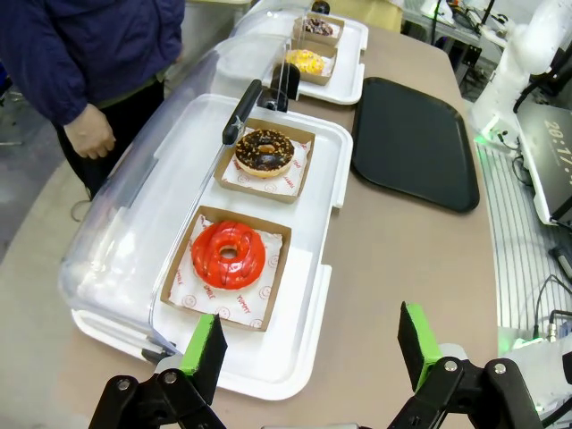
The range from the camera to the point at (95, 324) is 13.2 inches.
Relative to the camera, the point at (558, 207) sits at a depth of 24.8 inches.
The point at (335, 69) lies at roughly 27.9 inches from the camera.
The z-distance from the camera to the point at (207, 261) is 14.9 inches.
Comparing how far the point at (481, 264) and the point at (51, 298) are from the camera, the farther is the point at (51, 298).
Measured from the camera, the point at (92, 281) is 9.0 inches away.
